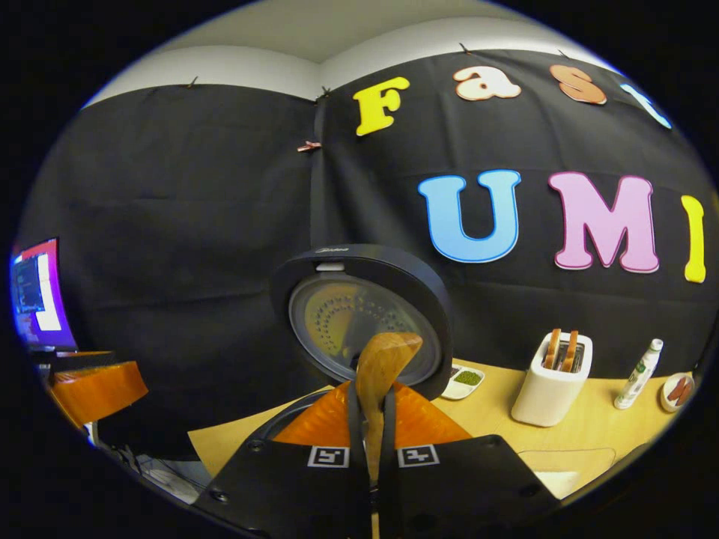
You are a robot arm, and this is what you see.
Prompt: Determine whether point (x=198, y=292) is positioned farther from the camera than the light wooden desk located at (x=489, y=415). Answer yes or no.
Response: yes

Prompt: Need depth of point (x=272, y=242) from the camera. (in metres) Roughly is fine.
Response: 1.05

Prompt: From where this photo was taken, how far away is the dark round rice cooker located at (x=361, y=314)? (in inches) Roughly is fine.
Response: 10

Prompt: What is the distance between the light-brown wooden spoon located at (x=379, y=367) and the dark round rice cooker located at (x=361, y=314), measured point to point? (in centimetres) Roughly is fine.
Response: 16

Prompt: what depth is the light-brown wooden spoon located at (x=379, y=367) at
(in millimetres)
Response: 106

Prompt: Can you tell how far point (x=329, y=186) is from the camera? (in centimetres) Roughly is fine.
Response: 89

